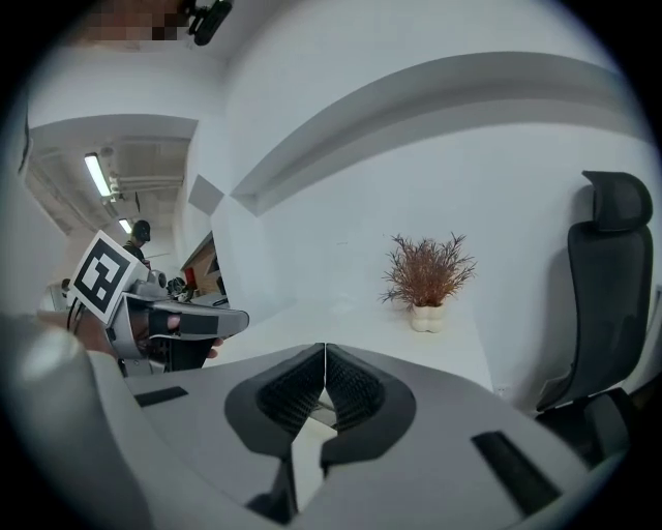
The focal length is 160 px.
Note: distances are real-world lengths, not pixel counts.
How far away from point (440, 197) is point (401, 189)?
125 millimetres

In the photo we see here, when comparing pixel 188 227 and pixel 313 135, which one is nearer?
pixel 313 135

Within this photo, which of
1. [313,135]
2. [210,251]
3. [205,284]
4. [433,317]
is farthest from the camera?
[205,284]

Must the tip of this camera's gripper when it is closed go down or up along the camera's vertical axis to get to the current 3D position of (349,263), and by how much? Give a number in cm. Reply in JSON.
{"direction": "up", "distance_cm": 6.3}

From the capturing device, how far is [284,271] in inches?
35.30

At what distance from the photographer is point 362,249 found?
58.9 centimetres

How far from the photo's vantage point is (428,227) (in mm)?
440

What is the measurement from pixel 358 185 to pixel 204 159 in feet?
3.09

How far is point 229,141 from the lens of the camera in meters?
0.75

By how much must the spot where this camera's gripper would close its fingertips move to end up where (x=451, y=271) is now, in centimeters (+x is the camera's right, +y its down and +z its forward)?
(30.3, -3.9, 21.6)

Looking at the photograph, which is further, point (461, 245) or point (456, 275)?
point (461, 245)

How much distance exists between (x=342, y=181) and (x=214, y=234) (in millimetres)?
1057

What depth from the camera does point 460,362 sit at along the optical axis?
0.25m

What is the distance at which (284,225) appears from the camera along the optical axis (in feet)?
2.68

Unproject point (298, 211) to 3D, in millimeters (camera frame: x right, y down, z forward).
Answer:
(-154, -268, 741)

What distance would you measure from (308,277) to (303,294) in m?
0.11

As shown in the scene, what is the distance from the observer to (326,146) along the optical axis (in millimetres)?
578

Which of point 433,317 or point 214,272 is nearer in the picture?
point 433,317

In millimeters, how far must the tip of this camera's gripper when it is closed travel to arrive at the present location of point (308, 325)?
522

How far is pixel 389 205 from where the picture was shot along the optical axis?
0.50 meters

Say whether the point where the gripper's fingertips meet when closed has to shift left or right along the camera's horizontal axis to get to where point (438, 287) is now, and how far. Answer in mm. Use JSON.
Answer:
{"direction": "right", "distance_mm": 279}

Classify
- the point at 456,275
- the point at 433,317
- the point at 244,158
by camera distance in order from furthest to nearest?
the point at 244,158
the point at 433,317
the point at 456,275

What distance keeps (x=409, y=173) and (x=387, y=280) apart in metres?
0.38

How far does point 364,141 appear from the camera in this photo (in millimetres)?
489

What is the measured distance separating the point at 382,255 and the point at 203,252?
8.792 ft

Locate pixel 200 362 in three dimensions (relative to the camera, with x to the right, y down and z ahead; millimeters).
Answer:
(-151, 113, 133)

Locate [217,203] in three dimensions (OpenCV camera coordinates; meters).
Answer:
(-0.760, -0.425, 0.888)
